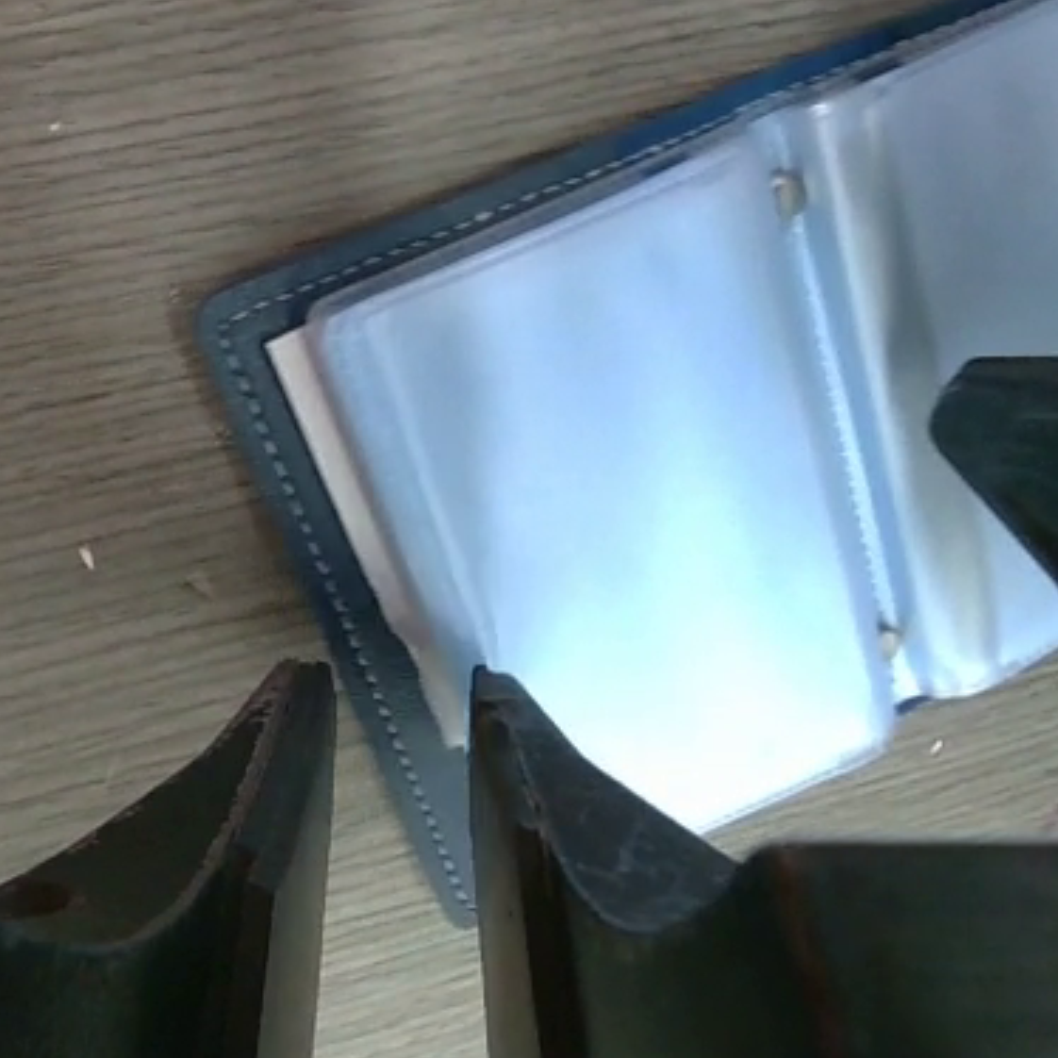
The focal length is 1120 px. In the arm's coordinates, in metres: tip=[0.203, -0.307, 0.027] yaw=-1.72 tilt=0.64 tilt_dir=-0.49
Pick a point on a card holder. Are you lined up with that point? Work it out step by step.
Card holder: at (646, 442)
Where the gripper would land if lowered straight down: (381, 670)
Error right in the image ≈ 0.036 m
Error up in the image ≈ 0.033 m
Image right, in the arm's axes = (cos(yaw), sin(yaw)) = (cos(-1.72), sin(-1.72)) = (-0.149, -0.989)
Image up, in the arm's axes = (-sin(yaw), cos(yaw)) = (0.989, -0.149)
Move = error right · image right + error up · image up = 0.036 · (-0.149, -0.989) + 0.033 · (0.989, -0.149) = (0.027, -0.041) m
New position = tip + move = (0.203, -0.307) + (0.027, -0.041) = (0.230, -0.348) m
Distance to move = √(0.027² + (-0.041)²) = 0.049 m
Lined up (within 0.02 m)? 0.049 ≥ 0.02, so no
